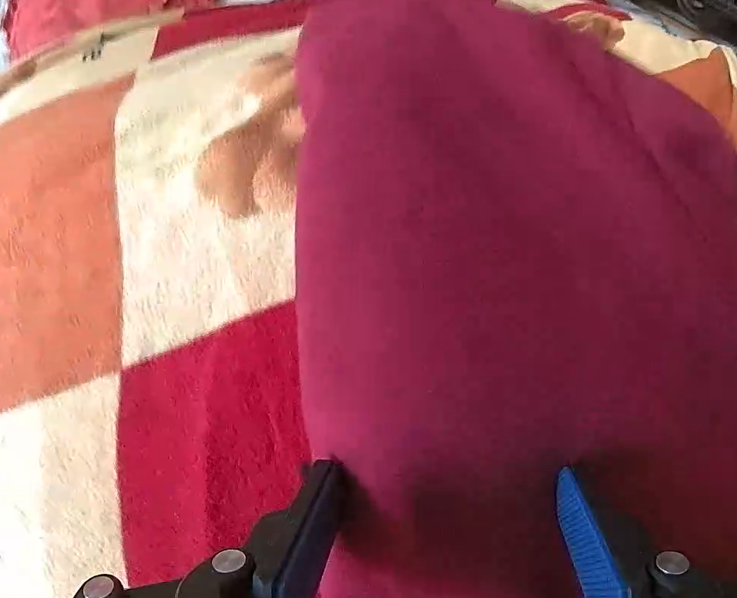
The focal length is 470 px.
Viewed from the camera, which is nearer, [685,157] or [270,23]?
[685,157]

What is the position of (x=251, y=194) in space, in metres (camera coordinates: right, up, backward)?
(-0.058, 0.051, -0.220)

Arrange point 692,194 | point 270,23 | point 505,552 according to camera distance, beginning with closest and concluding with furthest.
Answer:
point 505,552
point 692,194
point 270,23

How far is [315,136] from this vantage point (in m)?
0.156

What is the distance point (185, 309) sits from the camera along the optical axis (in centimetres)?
19.2

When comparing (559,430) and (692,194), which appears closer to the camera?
(559,430)

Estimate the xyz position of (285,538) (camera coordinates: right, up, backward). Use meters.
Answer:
(-0.017, -0.045, -0.080)

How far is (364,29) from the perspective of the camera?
18.1 cm

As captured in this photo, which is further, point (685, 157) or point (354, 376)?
point (685, 157)

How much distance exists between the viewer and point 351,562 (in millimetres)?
101

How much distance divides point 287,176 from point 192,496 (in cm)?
15.0

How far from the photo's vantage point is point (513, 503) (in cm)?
10.1

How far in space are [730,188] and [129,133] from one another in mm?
310

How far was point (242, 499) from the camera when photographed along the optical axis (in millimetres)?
144

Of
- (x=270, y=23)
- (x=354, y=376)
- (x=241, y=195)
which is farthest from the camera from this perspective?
(x=270, y=23)

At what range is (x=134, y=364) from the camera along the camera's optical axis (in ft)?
0.587

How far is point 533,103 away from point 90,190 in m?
0.231

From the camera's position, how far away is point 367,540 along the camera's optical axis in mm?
102

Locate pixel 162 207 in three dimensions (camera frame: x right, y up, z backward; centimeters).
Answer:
(-10.7, 4.9, -22.1)

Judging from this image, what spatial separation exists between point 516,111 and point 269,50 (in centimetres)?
19.5

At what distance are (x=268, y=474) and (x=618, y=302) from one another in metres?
0.127

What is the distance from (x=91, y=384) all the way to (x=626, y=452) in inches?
7.99

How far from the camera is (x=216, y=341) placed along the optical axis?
0.182 metres
